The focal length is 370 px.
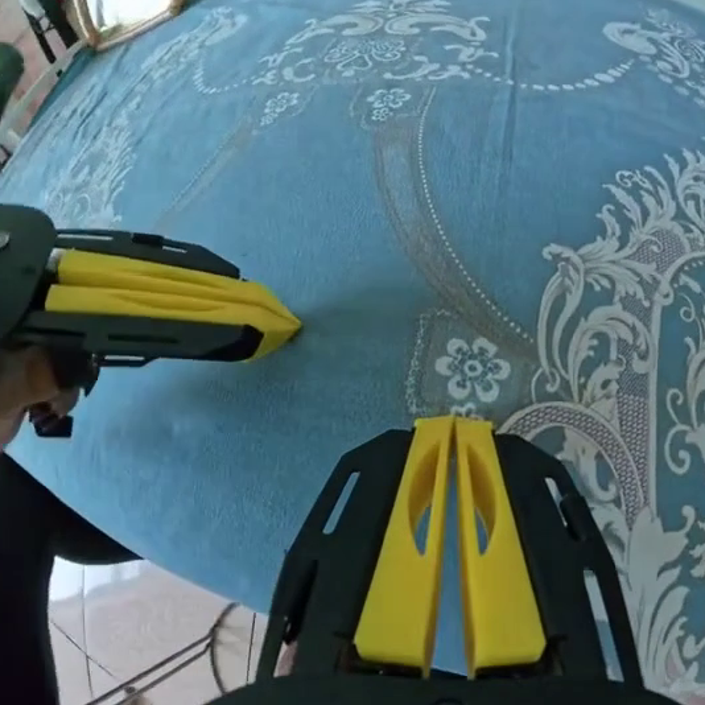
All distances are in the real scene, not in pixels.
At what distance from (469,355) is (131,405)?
29.8 cm

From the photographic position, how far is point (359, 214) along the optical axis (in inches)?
12.79

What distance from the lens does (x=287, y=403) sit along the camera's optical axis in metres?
0.275

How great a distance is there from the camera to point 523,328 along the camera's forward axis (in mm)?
247

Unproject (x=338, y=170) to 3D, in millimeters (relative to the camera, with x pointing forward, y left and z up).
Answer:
(354, 21, 178)

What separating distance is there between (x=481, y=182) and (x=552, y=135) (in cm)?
10.7

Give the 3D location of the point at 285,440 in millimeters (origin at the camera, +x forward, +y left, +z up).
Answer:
(264, 49, -61)

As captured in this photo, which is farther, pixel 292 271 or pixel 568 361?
pixel 292 271

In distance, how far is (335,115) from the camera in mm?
392

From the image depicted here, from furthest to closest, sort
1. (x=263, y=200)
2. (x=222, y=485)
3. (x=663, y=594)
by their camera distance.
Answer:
(x=263, y=200) > (x=222, y=485) > (x=663, y=594)

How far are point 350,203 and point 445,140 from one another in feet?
0.381

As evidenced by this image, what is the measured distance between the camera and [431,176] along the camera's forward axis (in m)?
0.323

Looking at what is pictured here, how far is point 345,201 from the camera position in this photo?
33.6 cm

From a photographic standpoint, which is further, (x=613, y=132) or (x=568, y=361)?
(x=613, y=132)

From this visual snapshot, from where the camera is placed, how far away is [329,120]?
0.391m

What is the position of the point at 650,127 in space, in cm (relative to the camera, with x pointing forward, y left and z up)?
(28.8, -29.8, 27.5)

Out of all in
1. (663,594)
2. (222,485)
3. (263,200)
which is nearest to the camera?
(663,594)

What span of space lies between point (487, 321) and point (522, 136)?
21.6 centimetres

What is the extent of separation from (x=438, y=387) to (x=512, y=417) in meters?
0.055

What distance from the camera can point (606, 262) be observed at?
249mm

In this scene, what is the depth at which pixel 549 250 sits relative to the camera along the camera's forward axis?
0.872 feet

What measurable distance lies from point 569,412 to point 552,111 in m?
0.331

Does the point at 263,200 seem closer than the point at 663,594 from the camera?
No
